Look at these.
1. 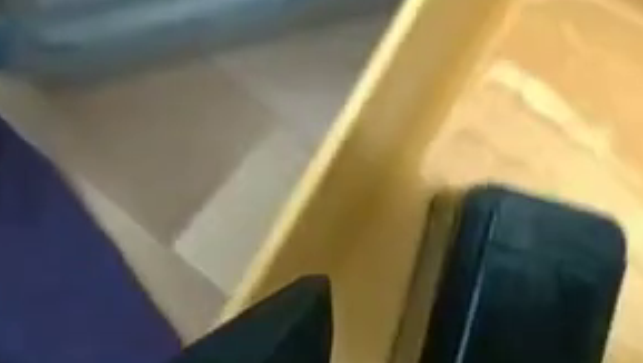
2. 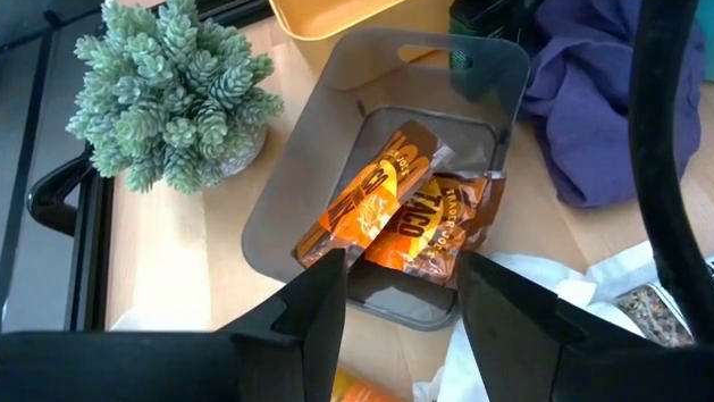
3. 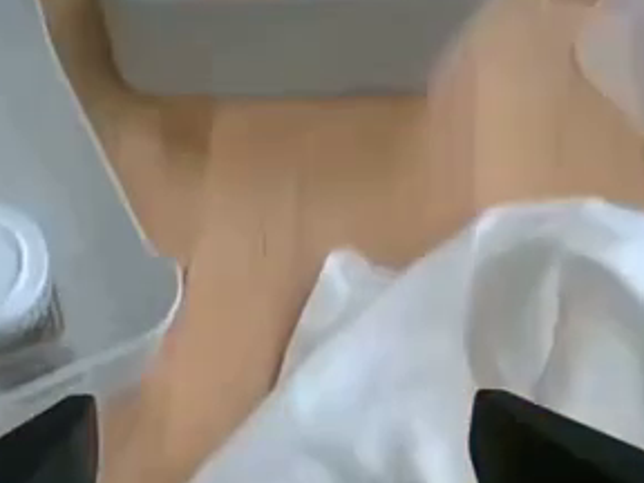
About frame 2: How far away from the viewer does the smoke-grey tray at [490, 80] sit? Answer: 27.6 cm
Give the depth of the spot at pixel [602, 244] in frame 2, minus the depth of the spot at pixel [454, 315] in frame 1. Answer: 13.2 cm
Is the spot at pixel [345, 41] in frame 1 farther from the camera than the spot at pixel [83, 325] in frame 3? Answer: no
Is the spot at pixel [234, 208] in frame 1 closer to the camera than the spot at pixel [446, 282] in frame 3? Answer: yes
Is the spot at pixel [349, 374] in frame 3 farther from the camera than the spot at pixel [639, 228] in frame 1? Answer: yes
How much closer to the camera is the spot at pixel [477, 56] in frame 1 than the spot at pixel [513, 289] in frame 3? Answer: 12.9 cm
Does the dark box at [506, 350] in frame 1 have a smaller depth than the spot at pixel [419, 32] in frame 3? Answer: yes
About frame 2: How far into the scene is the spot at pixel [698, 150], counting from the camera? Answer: 27.0 cm
